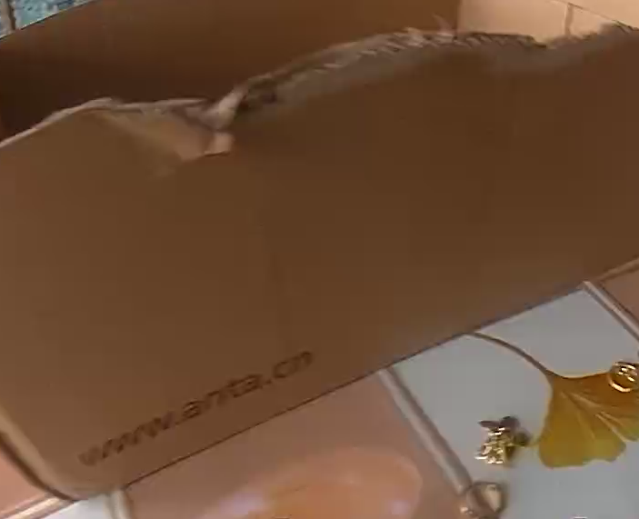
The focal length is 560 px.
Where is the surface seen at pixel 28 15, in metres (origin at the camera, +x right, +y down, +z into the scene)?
(-0.919, -0.806, 1.462)

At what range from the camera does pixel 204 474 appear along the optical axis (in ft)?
0.519

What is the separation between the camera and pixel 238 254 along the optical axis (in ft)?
0.428

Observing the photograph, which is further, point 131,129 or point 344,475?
point 344,475

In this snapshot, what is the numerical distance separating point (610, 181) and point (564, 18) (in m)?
0.141

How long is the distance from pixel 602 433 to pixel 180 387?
0.128 m

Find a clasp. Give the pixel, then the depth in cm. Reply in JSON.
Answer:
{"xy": [637, 374], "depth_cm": 16.8}

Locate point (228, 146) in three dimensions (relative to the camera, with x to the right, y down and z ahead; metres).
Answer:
(-0.018, -0.023, 0.110)

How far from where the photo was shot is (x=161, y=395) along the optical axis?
14.5 centimetres

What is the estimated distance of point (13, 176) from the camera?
0.096m

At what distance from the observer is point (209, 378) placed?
14.9 centimetres

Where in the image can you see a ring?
(483, 499)

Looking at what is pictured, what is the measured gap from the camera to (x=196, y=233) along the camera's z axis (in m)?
0.122

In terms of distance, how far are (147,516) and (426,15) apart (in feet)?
1.069

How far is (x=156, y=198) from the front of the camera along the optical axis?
113mm

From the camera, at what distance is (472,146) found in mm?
141

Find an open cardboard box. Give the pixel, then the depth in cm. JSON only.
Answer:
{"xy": [287, 243], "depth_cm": 13.5}

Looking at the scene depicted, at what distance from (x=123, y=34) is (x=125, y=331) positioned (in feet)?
0.703

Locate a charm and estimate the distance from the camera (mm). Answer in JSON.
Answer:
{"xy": [501, 440], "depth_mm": 154}

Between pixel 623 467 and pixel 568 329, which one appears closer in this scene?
pixel 623 467
